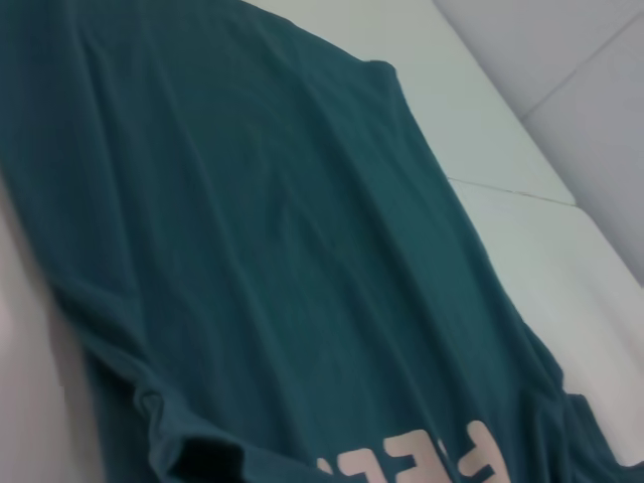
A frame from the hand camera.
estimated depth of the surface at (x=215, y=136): 0.447 m
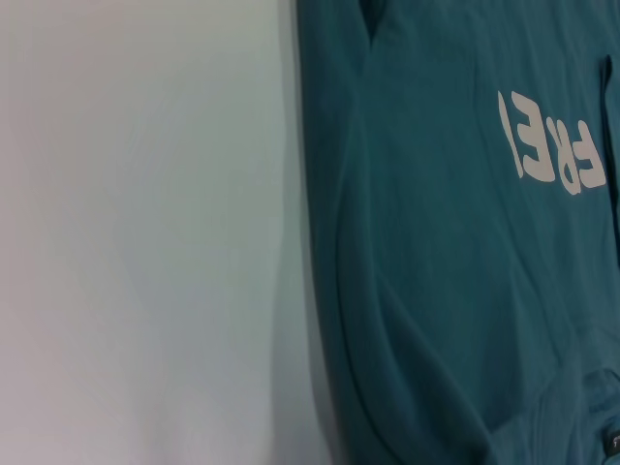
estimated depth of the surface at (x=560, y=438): 0.273 m
